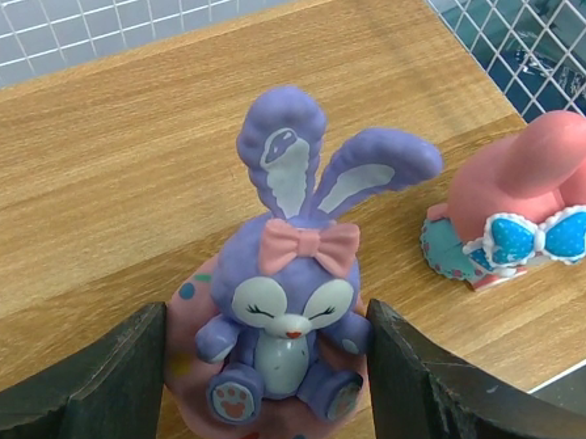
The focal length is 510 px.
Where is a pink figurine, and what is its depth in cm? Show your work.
Position in the image: (527, 199)
Endpoints: (492, 142), (557, 261)
Apparent size = √((557 - 492)² + (261 - 142)²) = 136 px
Real size ≈ 3.6 cm
Depth = focal length · real size / apparent size = 510 · 3.6 / 136 = 13.5 cm
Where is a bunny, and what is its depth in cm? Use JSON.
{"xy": [286, 281], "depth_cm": 11.4}
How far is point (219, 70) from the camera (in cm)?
21.5
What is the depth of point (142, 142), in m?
0.20
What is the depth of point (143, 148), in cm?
19.6
